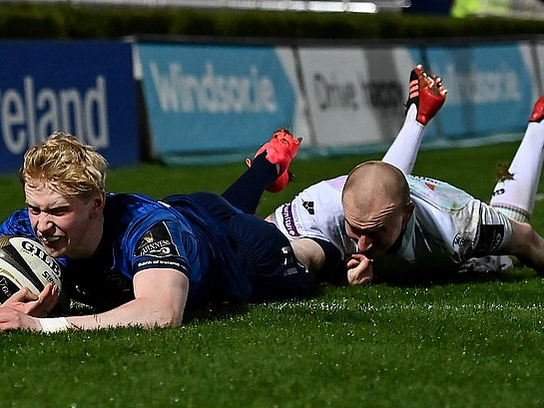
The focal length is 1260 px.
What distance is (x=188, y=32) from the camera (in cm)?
1928

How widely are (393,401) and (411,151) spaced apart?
387 centimetres

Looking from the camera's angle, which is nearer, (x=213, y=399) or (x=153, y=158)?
(x=213, y=399)

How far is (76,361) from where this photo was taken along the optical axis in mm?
4601

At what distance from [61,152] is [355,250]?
85.4 inches

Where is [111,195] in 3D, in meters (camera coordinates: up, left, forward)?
(0.04, 0.71, 5.59)

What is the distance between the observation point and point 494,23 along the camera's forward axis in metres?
25.7

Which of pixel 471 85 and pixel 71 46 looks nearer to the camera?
pixel 71 46

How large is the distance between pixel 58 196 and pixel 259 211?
5126mm

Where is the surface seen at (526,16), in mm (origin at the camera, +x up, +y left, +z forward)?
(4671, -6332, 31598)

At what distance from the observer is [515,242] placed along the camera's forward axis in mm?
6868

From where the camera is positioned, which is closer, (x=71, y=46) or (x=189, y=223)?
(x=189, y=223)

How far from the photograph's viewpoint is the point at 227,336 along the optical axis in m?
5.05

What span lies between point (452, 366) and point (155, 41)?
11.6 m

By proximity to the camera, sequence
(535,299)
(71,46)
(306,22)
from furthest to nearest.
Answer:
(306,22), (71,46), (535,299)

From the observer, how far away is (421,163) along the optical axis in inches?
622

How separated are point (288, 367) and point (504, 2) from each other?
87.1 ft

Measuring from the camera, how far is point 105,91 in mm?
14876

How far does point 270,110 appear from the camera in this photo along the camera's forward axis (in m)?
16.9

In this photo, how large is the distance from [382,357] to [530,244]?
2526 mm

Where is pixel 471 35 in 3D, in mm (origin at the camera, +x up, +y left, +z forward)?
(3288, -3889, 24708)

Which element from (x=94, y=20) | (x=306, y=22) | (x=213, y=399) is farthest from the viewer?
(x=306, y=22)

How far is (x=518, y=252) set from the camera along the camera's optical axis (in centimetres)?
694
